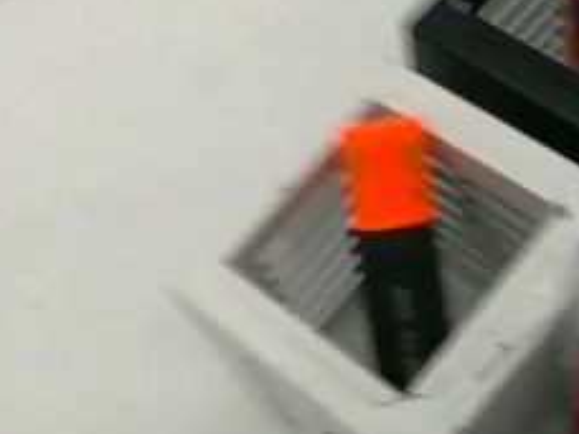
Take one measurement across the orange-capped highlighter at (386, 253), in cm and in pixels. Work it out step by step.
Real span ≈ 2.5 cm
Endpoints: (358, 257), (436, 247)
Apparent span = sqrt((436 - 358)^2 + (257 - 247)^2) = 79 px
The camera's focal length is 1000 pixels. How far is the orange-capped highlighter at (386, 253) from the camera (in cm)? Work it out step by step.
Depth = focal length * real span / apparent span = 1000 * 2.5 / 79 = 31.6 cm
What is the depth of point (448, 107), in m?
0.316
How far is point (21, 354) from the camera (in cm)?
46.7
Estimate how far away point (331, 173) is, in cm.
33.1
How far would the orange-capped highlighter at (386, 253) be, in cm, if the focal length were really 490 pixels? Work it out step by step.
Depth = focal length * real span / apparent span = 490 * 2.5 / 79 = 15.5 cm
